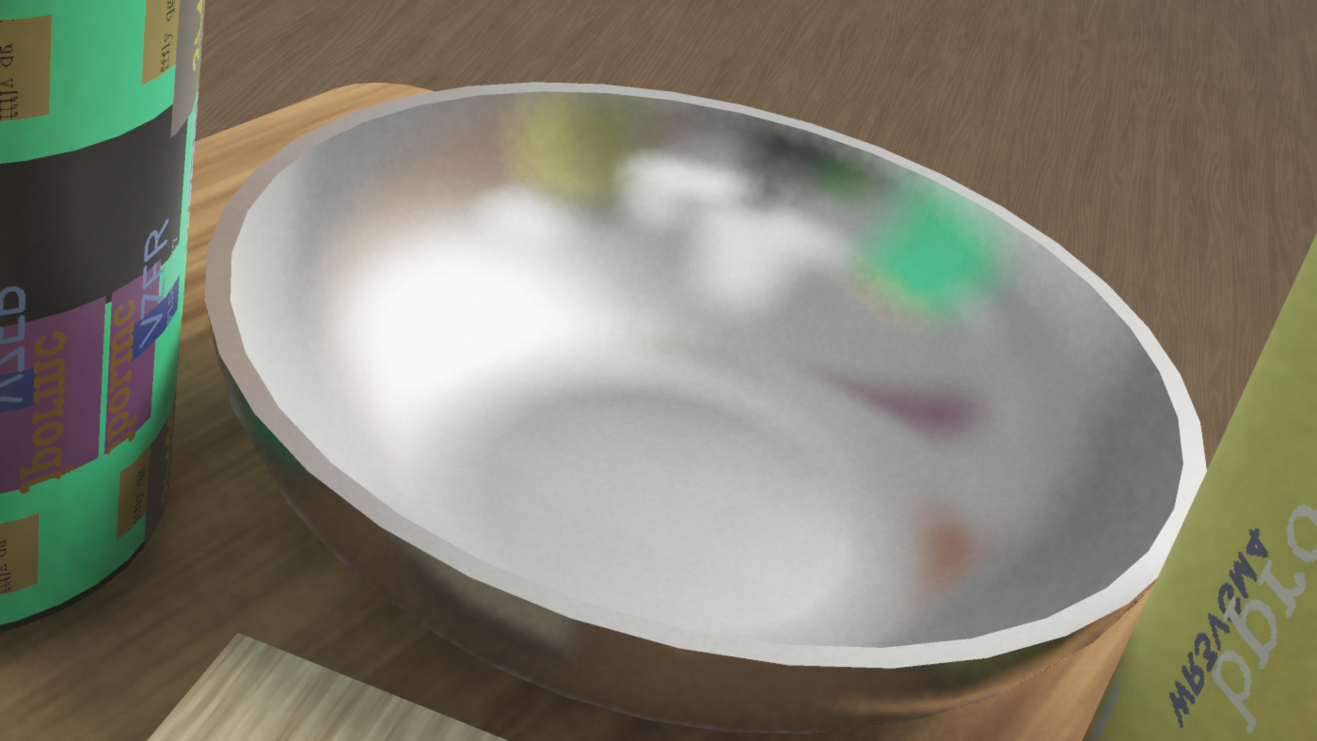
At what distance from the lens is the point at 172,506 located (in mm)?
243

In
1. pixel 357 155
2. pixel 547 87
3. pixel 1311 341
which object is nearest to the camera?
pixel 1311 341

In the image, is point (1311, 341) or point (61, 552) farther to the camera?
point (61, 552)

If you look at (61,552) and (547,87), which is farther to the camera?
(547,87)

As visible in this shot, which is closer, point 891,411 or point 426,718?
point 426,718

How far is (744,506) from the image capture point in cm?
26.2

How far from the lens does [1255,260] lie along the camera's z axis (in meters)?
2.07

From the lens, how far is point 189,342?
10.77 inches

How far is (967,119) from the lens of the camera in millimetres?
2228

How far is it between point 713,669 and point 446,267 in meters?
0.11

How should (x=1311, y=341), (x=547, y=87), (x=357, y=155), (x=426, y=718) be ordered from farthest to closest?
(x=547, y=87), (x=357, y=155), (x=426, y=718), (x=1311, y=341)

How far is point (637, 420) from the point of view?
273 millimetres

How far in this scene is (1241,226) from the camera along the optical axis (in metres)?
2.14

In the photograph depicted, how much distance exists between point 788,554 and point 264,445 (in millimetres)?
80

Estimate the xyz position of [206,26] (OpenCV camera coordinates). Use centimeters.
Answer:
(-49.2, -37.4, 201.9)

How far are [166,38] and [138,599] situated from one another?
0.07 meters

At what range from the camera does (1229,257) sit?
2.07 meters

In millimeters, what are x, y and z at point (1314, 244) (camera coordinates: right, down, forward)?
(62, -12, 175)

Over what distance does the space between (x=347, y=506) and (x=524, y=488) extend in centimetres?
6.1

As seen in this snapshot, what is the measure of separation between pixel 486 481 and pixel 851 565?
51mm

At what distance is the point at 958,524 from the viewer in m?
0.26

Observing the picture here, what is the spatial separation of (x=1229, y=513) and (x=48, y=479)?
0.406 ft

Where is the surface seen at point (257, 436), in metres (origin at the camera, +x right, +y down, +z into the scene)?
(-0.045, 0.007, 0.207)
